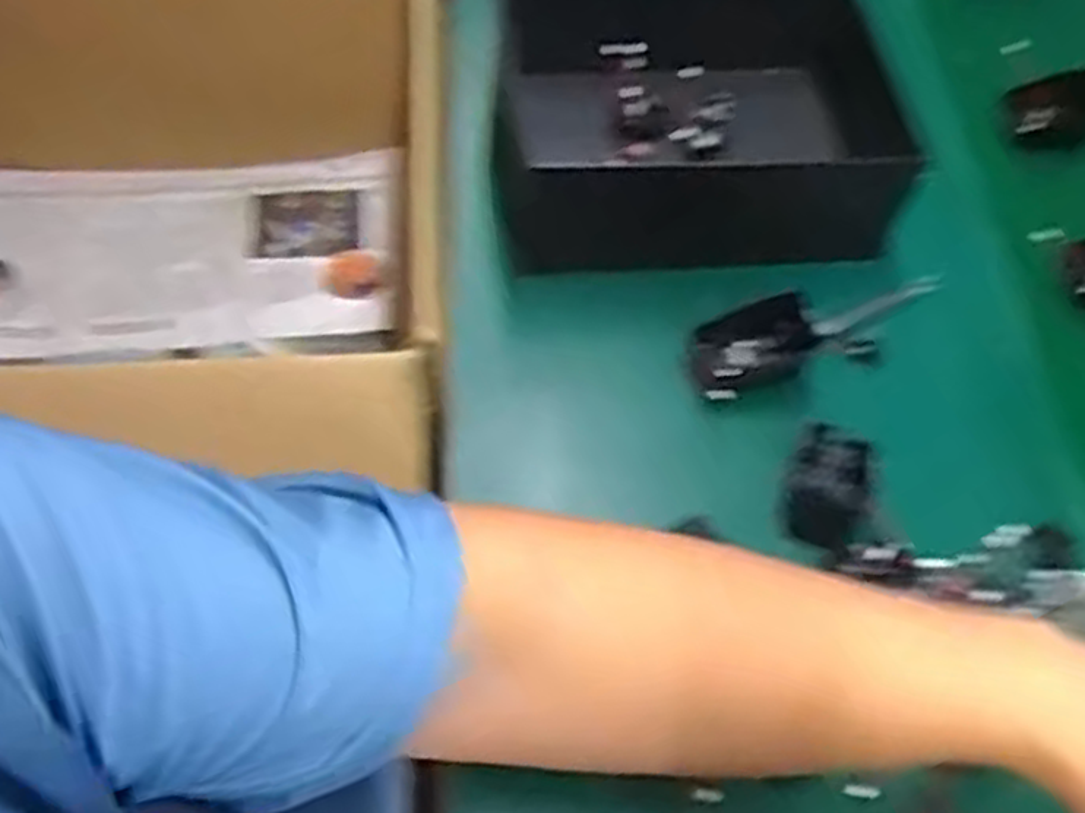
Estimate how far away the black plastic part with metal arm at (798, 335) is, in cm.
63.4
